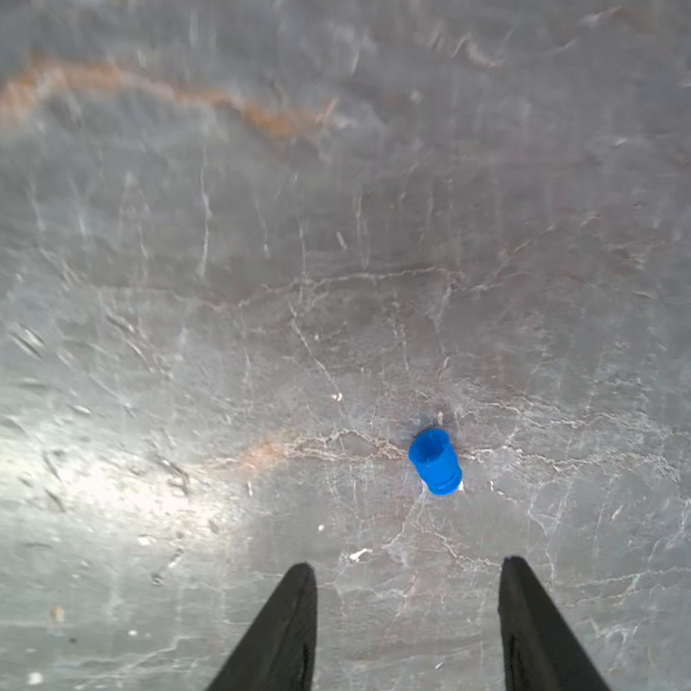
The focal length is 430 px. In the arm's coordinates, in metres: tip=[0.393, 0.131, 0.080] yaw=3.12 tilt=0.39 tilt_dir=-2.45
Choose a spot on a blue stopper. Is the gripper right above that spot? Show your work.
Blue stopper: pixel (431, 453)
Where the gripper would land: (351, 463)
Offset right in the image ≈ 0.027 m
Offset up in the image ≈ 0.005 m
Image right, in the arm's axes = (cos(yaw), sin(yaw)) = (cos(3.12), sin(3.12)) = (-1.000, 0.022)
Image up, in the arm's axes = (-sin(yaw), cos(yaw)) = (-0.022, -1.000)
Move = offset right * image right + offset up * image up = 0.027 * (-1.000, 0.022) + 0.005 * (-0.022, -1.000) = (-0.027, -0.004) m
New position = tip + move = (0.393, 0.131) + (-0.027, -0.004) = (0.366, 0.127) m
Distance to move = sqrt((-0.027)^2 + (-0.004)^2) = 0.027 m
Lined up (within 0.02 m)? 0.027 >= 0.02, so no
